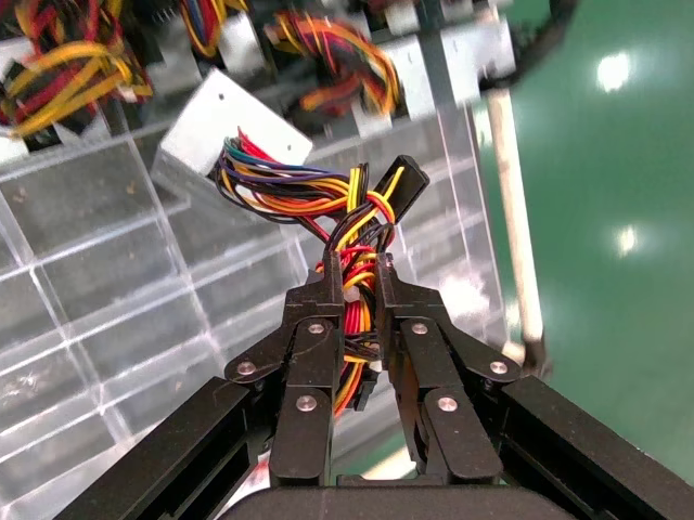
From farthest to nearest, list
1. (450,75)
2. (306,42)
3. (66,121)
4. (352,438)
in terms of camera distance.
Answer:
(352,438) → (450,75) → (306,42) → (66,121)

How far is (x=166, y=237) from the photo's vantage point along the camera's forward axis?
487 millimetres

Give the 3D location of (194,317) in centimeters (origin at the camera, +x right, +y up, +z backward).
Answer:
(-17.1, -6.5, -52.2)

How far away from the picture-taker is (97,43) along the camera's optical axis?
9.71 inches

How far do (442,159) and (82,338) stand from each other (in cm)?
48.2

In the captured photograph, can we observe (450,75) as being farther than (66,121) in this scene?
Yes

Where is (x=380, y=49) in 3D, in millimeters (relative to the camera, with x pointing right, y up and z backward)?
(28, 181, -408)

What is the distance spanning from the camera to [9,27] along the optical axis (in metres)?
0.248

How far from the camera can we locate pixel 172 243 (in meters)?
0.492

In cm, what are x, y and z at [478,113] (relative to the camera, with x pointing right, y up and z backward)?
(17.3, 19.4, -63.4)

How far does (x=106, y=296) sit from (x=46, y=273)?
0.059m

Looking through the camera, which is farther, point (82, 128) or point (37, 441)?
point (37, 441)

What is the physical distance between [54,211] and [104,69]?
254mm

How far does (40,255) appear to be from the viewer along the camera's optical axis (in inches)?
17.05

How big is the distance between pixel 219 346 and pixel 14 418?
0.697 feet

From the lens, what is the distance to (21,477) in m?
0.470

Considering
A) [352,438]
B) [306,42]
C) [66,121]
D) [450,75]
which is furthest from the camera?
[352,438]

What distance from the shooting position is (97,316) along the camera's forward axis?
470mm

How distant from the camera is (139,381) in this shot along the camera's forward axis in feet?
1.656

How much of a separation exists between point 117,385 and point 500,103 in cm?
55.8

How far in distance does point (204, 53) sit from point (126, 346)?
0.321 meters

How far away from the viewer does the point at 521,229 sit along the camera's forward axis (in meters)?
0.659

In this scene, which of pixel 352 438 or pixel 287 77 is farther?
pixel 352 438
